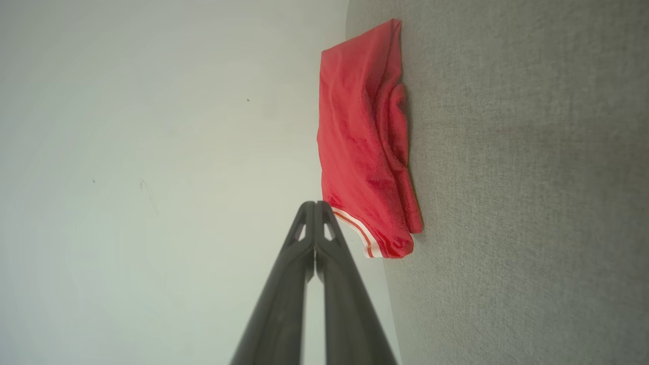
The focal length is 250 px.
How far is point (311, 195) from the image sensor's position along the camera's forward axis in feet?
2.052

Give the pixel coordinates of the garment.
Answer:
[360,137]

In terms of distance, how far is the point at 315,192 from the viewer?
624 millimetres
